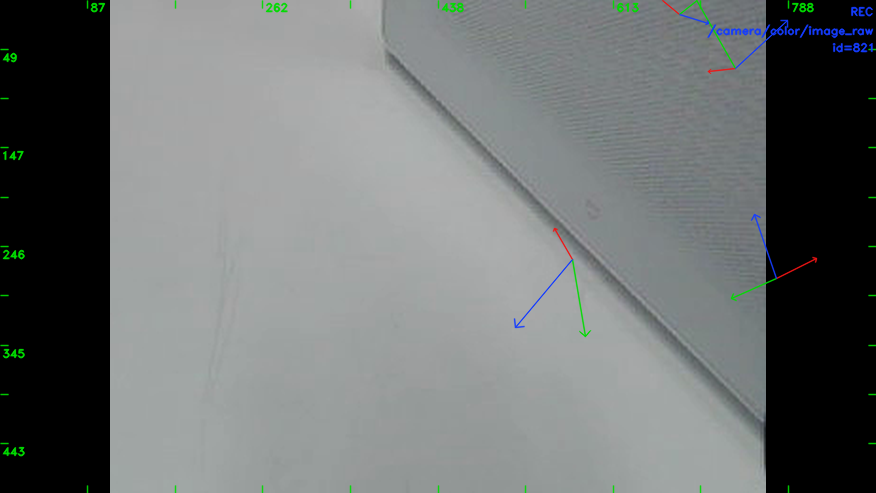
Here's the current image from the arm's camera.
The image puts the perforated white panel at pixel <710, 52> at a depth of 386 mm.
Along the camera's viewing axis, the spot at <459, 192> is 527 mm out.
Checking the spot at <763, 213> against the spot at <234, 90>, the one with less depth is the spot at <763, 213>.
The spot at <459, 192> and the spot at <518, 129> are 40 mm apart.
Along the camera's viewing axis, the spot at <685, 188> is 430 mm out.
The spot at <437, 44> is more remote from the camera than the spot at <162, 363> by 94 mm.
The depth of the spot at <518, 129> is 512 mm.
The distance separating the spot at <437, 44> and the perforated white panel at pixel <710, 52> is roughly 184 mm.
